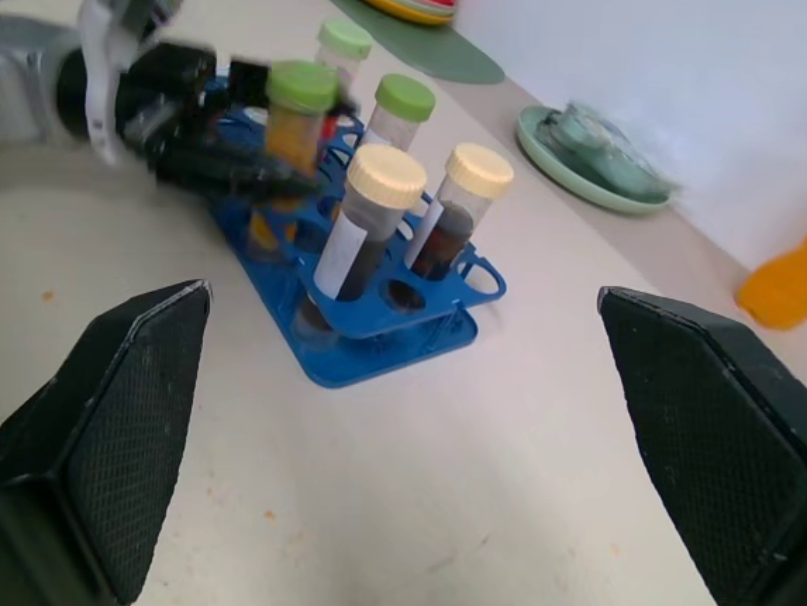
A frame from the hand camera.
1. how wide the green cap near <400, 95> is? A rough figure will do.
About 3 cm.
2. Range to the green cap near <400, 95>? A rough figure will do.
33 cm or so.
